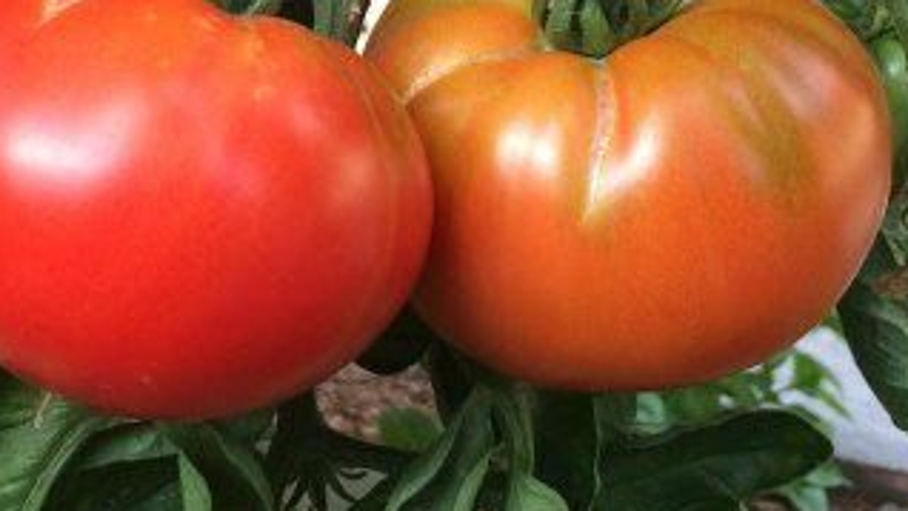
| the orange-red tomato at <632, 161> depth value | 50 centimetres. |
